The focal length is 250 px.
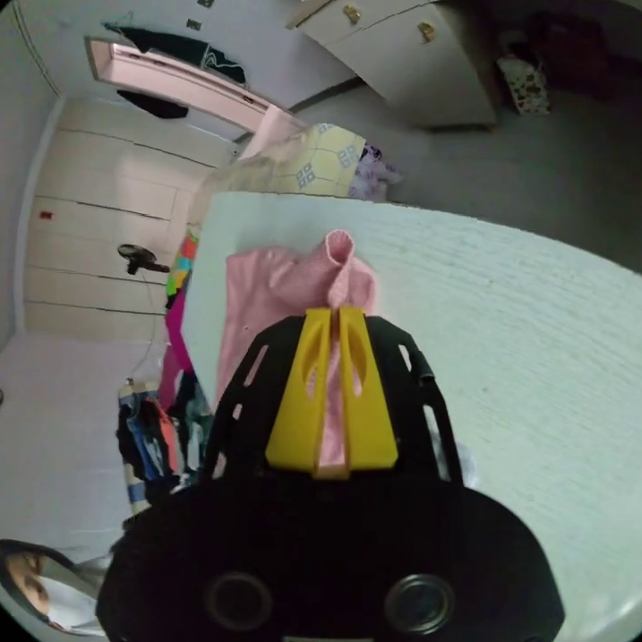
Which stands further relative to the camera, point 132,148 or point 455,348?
point 132,148

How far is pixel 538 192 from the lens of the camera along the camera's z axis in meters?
0.645

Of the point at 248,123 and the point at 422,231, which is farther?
the point at 248,123

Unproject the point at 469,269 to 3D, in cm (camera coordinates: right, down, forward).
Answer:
(10.9, -3.8, 16.4)

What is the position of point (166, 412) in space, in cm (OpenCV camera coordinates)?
(-67.8, 39.8, 95.2)

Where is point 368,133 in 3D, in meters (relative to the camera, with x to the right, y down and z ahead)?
(0.270, -1.118, 1.245)

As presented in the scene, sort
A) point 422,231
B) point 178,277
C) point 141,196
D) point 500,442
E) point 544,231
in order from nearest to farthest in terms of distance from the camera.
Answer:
point 500,442 → point 422,231 → point 544,231 → point 178,277 → point 141,196

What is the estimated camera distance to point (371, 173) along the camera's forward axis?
834 mm

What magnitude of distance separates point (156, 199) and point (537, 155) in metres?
3.702

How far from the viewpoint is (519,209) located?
2.322ft

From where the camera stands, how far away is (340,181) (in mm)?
744

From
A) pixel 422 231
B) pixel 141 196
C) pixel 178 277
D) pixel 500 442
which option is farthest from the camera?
pixel 141 196

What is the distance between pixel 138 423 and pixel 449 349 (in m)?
1.193

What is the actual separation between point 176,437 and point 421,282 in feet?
3.778

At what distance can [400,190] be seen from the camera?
3.560ft

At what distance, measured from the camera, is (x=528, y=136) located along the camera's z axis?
2.077 feet

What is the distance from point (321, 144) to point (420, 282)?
768 millimetres

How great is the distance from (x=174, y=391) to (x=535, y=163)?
1.738 meters

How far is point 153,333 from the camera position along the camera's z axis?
3.311 metres

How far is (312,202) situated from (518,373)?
0.964ft

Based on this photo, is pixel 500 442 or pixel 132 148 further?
pixel 132 148

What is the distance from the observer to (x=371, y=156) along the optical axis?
834mm

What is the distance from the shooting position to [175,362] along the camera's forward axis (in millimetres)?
956
